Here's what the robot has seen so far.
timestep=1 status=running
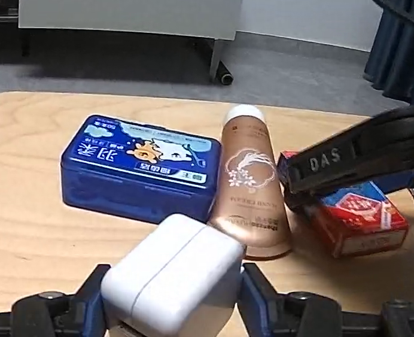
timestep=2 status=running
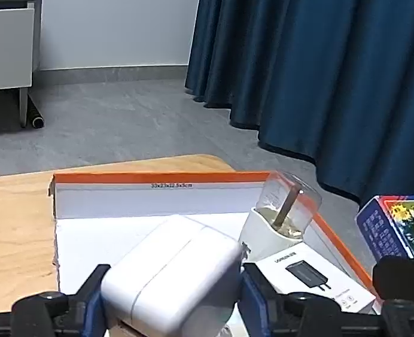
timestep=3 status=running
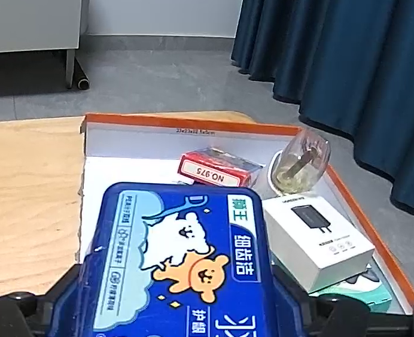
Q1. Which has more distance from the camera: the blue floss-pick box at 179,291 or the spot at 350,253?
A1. spot at 350,253

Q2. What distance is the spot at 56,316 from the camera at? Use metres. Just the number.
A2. 0.10

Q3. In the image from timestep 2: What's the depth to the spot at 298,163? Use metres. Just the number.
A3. 1.51

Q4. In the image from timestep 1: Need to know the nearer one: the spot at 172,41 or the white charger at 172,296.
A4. white charger at 172,296

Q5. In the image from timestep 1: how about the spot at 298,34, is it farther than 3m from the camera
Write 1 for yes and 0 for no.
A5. 0

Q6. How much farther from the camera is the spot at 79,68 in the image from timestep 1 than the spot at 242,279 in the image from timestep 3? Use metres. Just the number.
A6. 1.23

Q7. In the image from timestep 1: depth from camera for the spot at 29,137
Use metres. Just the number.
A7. 0.31

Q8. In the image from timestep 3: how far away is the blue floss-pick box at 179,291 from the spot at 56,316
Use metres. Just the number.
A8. 0.03

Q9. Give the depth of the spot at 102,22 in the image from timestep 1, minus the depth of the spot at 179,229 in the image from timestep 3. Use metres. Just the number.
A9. 0.99

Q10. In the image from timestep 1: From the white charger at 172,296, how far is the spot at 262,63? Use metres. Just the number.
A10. 1.64

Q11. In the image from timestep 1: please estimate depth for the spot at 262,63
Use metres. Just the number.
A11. 1.68

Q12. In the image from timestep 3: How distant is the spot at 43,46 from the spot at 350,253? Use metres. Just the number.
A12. 1.18

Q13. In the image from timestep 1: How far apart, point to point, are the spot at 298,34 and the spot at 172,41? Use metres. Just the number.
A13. 0.54

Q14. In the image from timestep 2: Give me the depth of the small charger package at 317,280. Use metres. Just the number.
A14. 0.30

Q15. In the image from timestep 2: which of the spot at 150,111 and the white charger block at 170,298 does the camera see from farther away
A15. spot at 150,111

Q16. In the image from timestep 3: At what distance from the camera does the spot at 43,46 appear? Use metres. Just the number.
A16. 1.23

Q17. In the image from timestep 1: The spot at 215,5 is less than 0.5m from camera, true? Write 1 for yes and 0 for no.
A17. 0

